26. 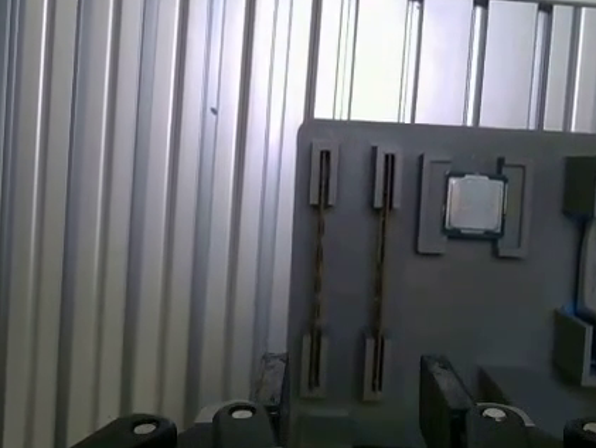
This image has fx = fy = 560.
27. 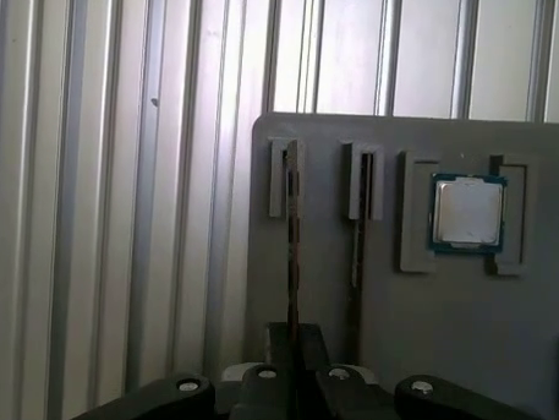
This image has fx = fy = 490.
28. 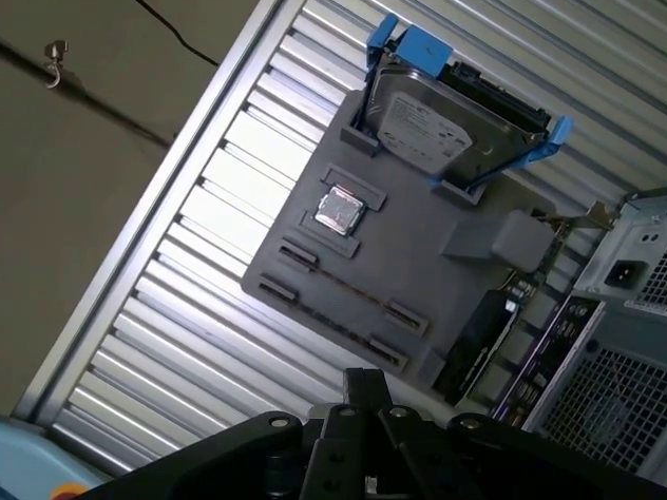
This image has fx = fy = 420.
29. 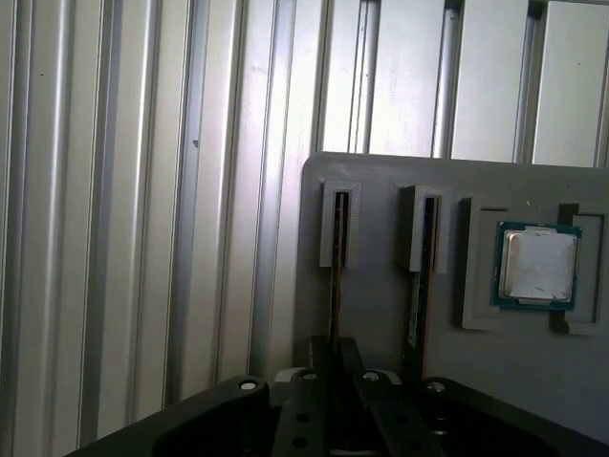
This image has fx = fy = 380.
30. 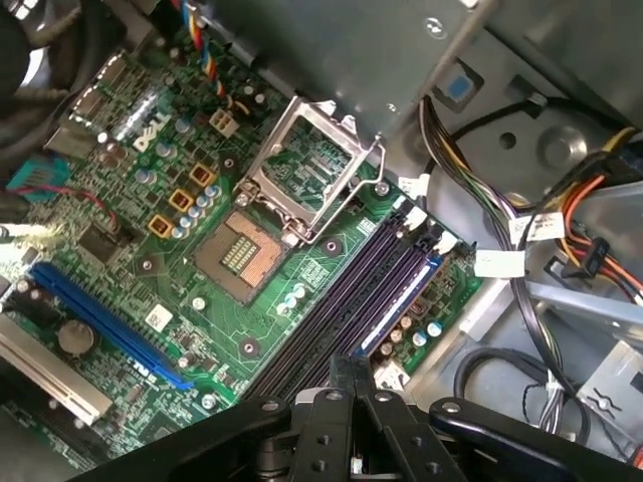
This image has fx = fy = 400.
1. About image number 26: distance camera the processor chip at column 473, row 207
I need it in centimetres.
Around 31.7 cm.
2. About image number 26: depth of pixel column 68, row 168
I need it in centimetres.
33.9 cm.
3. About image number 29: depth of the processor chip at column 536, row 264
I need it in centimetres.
About 16.0 cm from the camera.
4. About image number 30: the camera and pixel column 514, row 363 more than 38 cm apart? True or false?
False.
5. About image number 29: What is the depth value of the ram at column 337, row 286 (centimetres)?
It's roughly 14.3 cm from the lens.
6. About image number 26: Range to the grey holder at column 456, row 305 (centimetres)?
I'd estimate 33.5 cm.
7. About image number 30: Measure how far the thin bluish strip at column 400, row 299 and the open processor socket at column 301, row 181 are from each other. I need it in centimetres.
About 8.6 cm, straight-line.
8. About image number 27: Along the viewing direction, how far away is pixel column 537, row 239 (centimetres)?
Pixel column 537, row 239 sits about 24.8 cm away.
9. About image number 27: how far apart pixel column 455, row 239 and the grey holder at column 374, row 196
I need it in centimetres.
The distance is about 4.7 cm.
